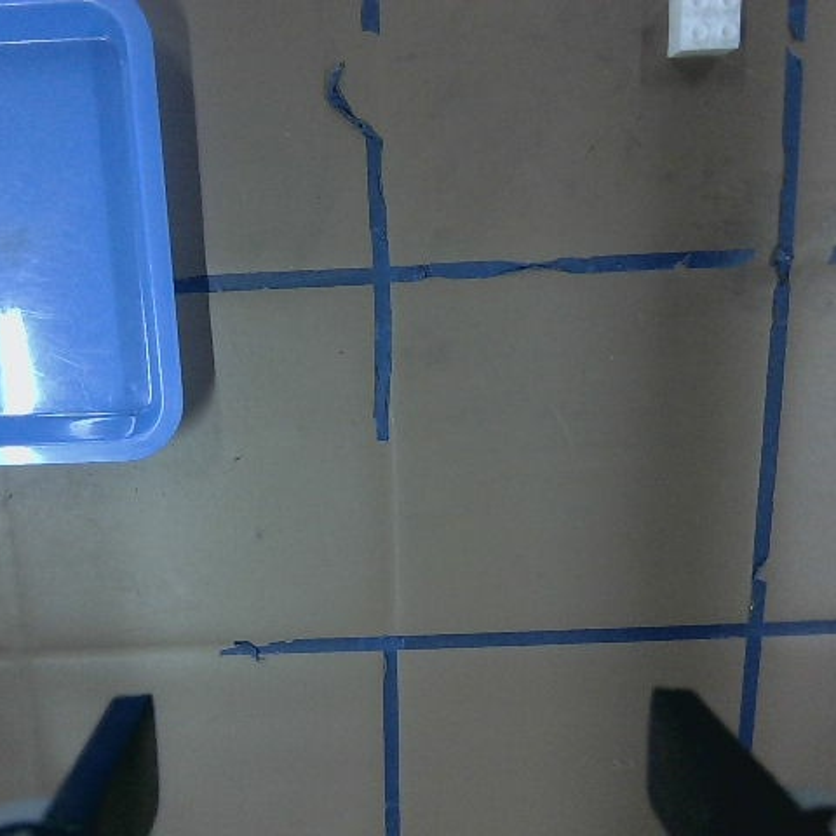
From the fingertips, the distance to the white block at (x=704, y=26) comes to 419 millimeters.
